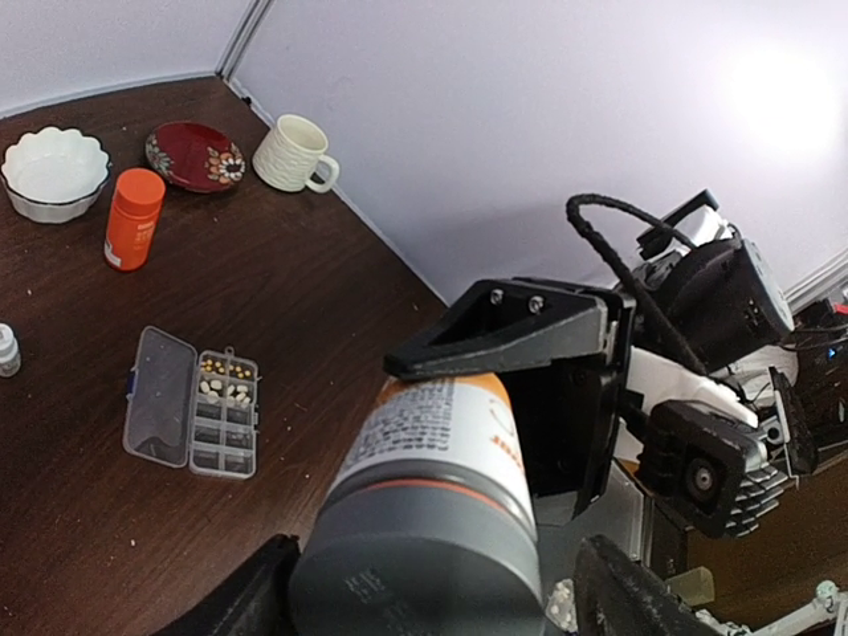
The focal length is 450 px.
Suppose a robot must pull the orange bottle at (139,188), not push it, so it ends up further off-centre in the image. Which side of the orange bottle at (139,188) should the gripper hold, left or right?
left
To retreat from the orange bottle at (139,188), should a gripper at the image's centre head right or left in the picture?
right
